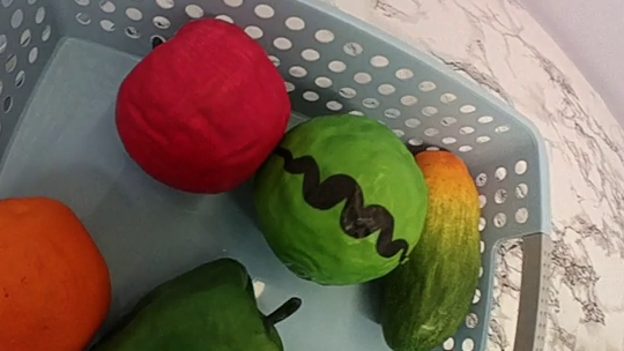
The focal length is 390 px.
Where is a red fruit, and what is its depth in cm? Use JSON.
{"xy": [202, 106], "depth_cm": 13.9}
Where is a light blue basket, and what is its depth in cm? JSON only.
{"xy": [72, 0], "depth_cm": 16.9}
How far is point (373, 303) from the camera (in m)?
0.21
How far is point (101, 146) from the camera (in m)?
0.19
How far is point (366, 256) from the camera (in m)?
0.14
